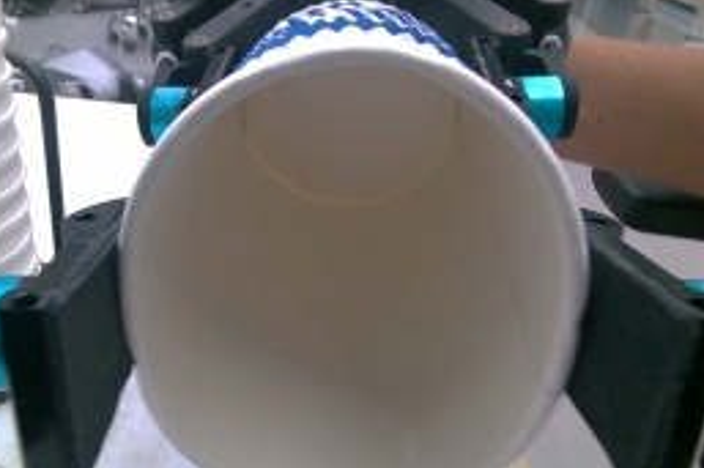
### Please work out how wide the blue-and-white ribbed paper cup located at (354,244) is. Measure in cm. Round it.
Approximately 7 centimeters.

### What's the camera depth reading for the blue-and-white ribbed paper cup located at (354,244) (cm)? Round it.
Approximately 14 centimeters.

